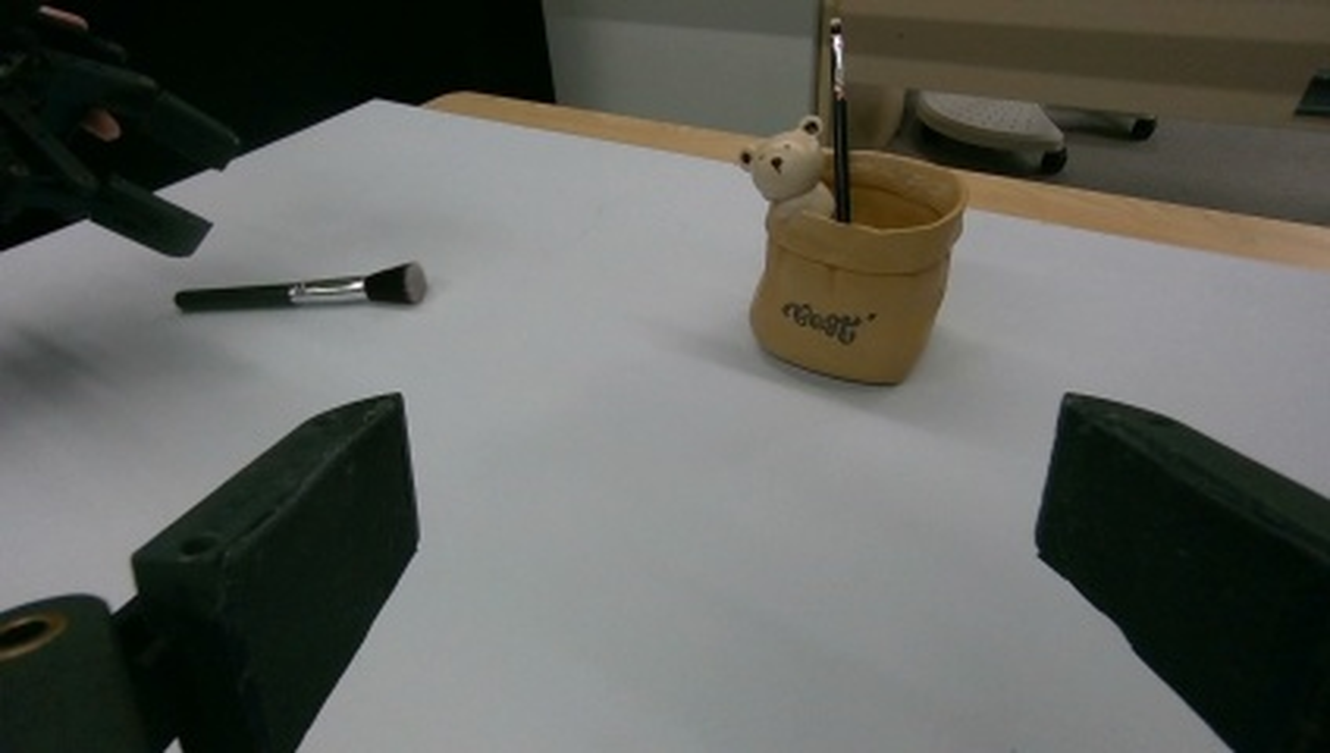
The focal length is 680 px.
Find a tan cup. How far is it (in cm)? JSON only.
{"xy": [848, 302], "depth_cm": 26.9}
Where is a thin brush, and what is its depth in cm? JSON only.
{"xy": [393, 287], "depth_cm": 37.1}
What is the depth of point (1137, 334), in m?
0.307
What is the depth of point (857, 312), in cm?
27.0
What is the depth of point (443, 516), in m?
0.261
